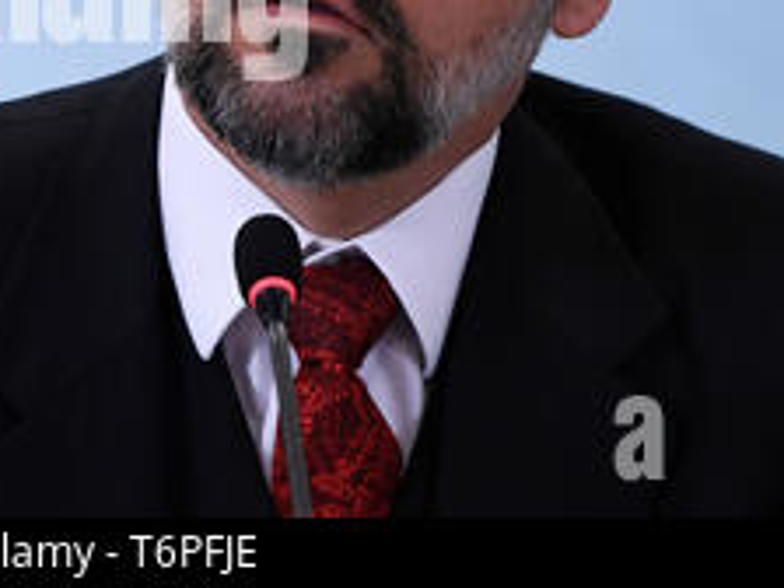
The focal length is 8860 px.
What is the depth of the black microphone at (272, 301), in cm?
289.8
